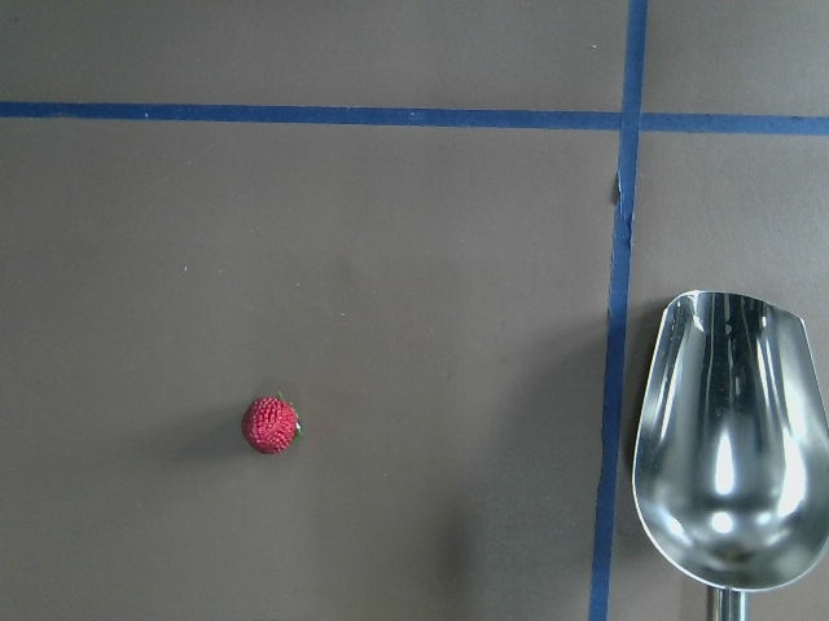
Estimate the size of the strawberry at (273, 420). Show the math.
True span: about 3.2 cm
Edges: (250, 444), (290, 403)
Apparent span = sqrt((290 - 250)^2 + (444 - 403)^2) = 57 px
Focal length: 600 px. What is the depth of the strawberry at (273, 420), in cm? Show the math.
Depth = focal length * true span / apparent span = 600 * 3.2 / 57 = 33.7 cm
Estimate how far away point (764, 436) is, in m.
0.304
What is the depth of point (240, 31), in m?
0.359
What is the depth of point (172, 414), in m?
0.368
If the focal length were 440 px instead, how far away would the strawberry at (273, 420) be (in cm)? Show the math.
Depth = focal length * true span / apparent span = 440 * 3.2 / 57 = 24.7 cm
